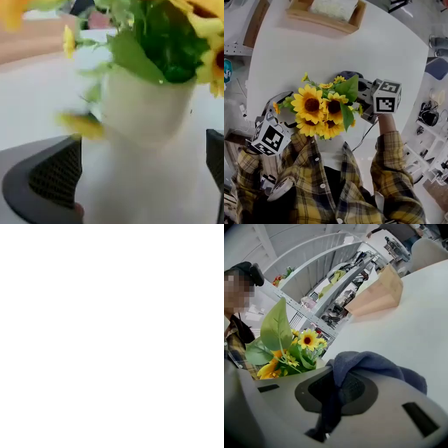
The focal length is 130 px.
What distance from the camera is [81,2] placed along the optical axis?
152.0cm

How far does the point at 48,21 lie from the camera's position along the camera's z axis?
0.758ft

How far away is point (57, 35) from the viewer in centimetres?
26.4

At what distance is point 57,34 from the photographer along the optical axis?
262 mm

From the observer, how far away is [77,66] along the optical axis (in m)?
0.252

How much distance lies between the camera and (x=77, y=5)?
157.7 centimetres

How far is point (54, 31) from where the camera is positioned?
254mm

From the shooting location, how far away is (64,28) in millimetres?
261
